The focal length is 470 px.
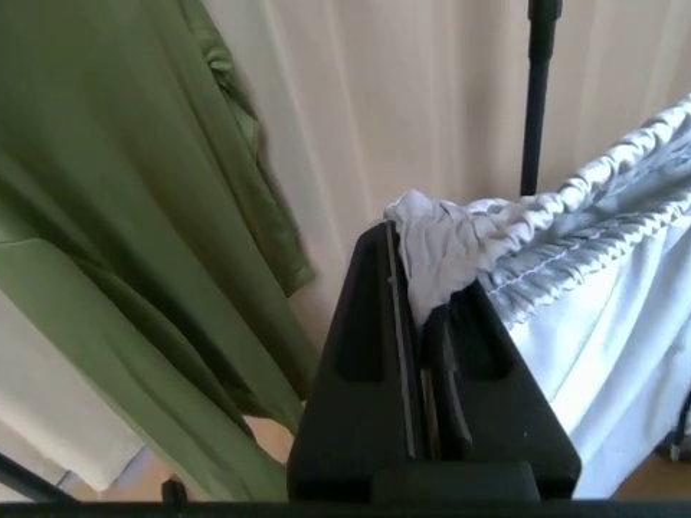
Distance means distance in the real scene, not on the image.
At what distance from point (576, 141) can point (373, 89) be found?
0.519 meters

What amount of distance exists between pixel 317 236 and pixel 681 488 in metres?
0.789

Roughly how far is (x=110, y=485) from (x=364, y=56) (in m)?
1.008

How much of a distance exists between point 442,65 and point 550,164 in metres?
0.404

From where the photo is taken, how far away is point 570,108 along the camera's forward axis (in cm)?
91.7

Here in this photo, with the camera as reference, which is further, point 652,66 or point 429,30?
point 652,66

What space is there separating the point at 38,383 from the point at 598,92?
3.895 feet

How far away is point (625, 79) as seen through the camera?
0.926 meters

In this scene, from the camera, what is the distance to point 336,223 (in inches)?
33.57

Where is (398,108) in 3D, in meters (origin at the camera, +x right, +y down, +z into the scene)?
(0.089, -0.250, 0.767)

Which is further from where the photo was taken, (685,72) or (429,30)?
(685,72)

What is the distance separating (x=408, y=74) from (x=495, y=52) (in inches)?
6.60

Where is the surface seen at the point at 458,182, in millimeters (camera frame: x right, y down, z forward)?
(225, -152, 906)

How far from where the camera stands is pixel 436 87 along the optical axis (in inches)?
29.51

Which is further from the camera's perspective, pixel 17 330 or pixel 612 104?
pixel 612 104

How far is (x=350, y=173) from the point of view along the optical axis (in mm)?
825

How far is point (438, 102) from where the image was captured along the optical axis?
2.524 ft

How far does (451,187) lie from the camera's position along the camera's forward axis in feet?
2.973

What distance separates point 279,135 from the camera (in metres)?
0.718

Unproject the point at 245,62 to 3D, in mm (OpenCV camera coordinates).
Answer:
(-134, -266, 634)

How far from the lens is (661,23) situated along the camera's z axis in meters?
0.875
